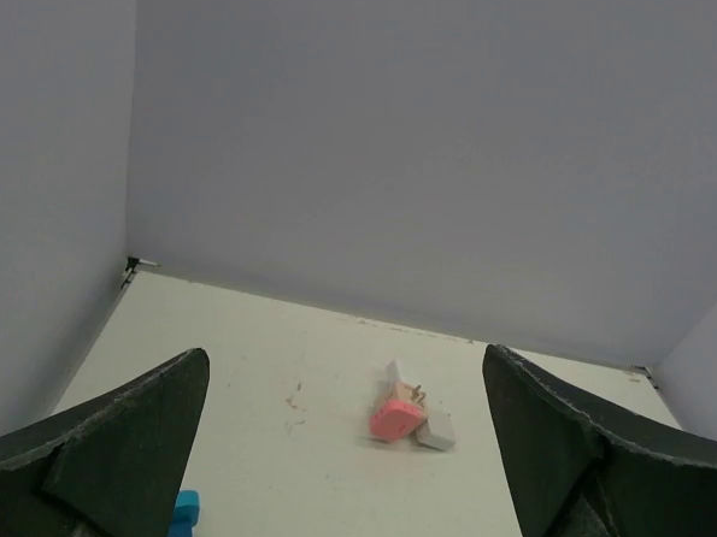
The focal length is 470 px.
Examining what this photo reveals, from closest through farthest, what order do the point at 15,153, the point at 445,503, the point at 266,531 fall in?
the point at 15,153 → the point at 266,531 → the point at 445,503

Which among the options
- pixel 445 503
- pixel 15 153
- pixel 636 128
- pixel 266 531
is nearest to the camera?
pixel 15 153

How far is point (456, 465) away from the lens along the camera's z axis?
0.703 m

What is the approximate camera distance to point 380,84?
713 mm

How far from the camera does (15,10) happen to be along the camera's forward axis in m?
0.411

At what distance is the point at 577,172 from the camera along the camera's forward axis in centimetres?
80.1

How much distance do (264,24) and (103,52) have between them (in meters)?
0.213

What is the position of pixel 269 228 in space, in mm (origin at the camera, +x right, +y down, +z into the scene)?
(-159, -72, 850)

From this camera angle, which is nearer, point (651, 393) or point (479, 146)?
point (479, 146)

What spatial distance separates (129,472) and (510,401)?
0.091 meters

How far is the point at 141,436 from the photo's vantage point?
0.343 ft

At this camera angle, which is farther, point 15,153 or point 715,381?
point 715,381

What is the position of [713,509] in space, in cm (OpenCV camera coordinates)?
(4.1, 2.8, 5.1)

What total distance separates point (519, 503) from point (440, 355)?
31.53 inches

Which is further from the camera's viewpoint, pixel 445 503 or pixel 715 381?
pixel 715 381

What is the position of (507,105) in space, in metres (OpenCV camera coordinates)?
(0.236, -0.257, 0.733)

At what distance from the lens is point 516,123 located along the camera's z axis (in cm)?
74.9

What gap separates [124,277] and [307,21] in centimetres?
53.4

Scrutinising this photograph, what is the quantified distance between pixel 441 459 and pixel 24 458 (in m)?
0.706

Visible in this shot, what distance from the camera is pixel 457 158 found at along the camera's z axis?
2.562 feet

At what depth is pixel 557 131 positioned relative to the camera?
75.8cm

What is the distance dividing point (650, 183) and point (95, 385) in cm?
94.6

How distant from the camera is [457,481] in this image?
2.228ft
